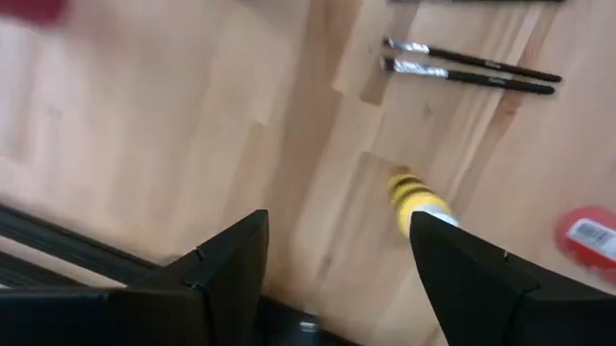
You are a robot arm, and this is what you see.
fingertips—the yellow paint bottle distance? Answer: About 11.8 centimetres.
